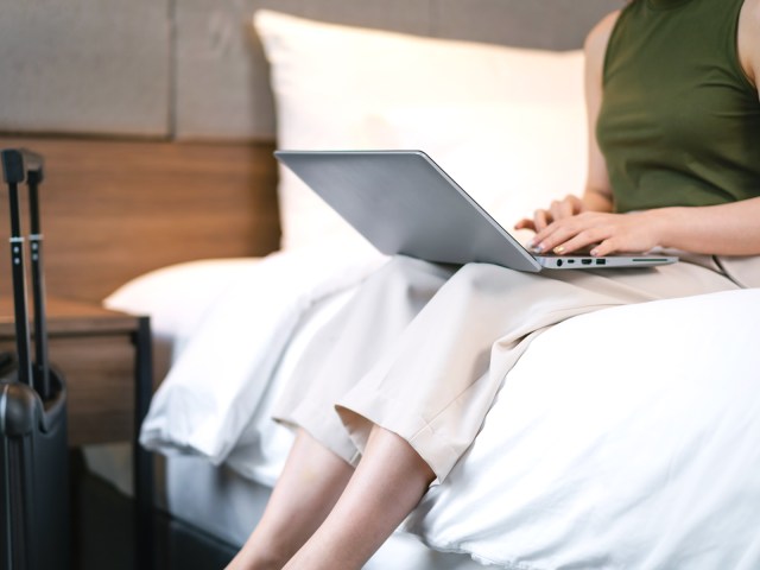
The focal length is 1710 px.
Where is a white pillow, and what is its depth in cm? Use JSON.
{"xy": [380, 84], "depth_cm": 300.5}
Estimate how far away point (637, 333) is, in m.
1.82
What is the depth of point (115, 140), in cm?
293.4
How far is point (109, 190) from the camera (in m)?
2.93
